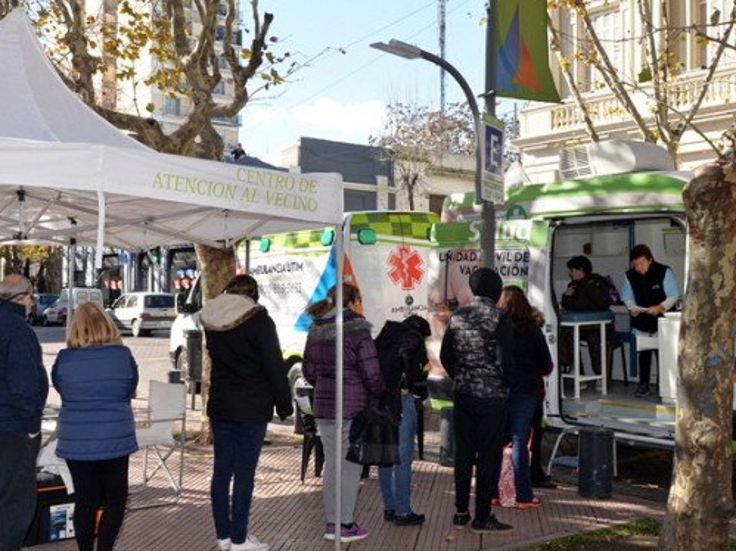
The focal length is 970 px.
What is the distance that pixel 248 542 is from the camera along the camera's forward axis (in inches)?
246

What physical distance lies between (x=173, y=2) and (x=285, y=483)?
17.3ft

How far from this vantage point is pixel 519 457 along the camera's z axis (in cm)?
750

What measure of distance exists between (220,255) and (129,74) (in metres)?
3.55

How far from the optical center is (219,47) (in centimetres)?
6565

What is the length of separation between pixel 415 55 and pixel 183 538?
5350 mm

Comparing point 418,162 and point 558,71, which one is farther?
point 418,162

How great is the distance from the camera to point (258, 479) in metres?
8.66

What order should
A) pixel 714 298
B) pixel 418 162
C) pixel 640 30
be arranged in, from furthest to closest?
1. pixel 418 162
2. pixel 640 30
3. pixel 714 298

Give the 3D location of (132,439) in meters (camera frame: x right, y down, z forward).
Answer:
(-1.31, 0.91, 5.36)

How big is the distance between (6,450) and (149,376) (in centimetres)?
1434

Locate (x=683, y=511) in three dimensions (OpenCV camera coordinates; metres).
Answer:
(1.80, 1.35, 5.57)

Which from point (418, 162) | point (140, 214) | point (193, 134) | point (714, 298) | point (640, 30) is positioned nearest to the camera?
point (714, 298)

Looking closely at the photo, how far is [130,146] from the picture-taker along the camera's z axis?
21.4 ft

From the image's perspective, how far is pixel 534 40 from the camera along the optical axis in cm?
898

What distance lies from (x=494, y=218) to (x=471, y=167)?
33.5 m

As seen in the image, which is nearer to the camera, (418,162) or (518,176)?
(518,176)

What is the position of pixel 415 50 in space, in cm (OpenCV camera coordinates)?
(47, -223, 966)

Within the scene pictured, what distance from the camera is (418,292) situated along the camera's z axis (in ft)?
39.3

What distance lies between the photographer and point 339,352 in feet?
20.1

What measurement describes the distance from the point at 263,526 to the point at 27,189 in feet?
9.54

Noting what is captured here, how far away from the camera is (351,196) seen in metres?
46.6

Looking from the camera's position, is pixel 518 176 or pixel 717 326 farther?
pixel 518 176
